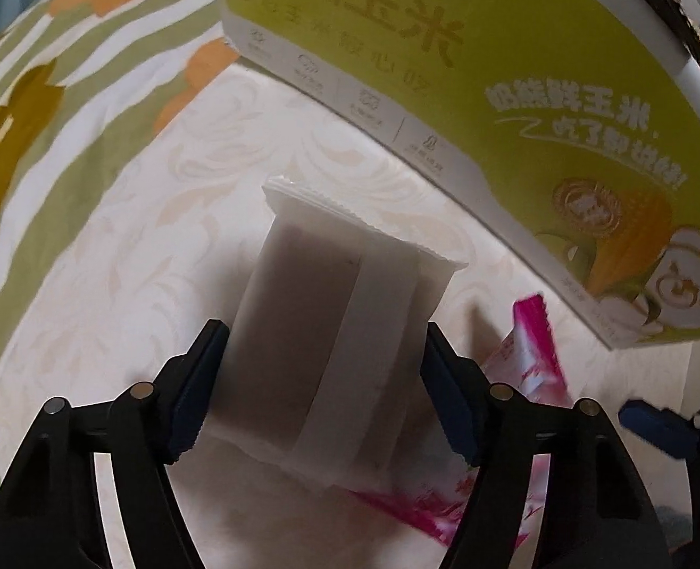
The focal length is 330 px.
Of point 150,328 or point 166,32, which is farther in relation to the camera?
point 166,32

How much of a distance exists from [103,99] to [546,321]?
10.61 inches

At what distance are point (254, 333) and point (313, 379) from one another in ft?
0.074

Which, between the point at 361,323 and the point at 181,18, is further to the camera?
the point at 181,18

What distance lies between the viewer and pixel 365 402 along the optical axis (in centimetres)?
9.8

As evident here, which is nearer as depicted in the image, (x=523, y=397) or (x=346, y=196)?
(x=523, y=397)

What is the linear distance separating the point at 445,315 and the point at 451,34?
0.111 meters

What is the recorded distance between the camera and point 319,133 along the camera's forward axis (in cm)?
14.8

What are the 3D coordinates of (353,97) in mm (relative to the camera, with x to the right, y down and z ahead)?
(3, -85, 133)

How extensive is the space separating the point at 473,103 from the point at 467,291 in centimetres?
8.2

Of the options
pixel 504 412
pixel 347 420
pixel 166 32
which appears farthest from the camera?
pixel 166 32

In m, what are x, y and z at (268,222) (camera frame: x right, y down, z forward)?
(-0.035, -0.026, 0.136)

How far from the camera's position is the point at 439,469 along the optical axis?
106mm

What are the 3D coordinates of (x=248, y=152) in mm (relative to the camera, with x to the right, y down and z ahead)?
(-48, -62, 141)

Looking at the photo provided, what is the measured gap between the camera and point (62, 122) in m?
0.137

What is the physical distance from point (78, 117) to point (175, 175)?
0.358ft

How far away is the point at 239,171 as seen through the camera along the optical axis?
139 mm

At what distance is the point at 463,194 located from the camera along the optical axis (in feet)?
0.472

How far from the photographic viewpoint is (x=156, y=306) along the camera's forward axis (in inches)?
4.77

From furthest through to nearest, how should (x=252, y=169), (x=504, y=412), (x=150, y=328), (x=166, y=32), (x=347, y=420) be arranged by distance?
(x=166, y=32) > (x=252, y=169) > (x=150, y=328) > (x=347, y=420) > (x=504, y=412)

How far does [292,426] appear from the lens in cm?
9.5

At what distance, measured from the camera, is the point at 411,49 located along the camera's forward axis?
8.9 cm
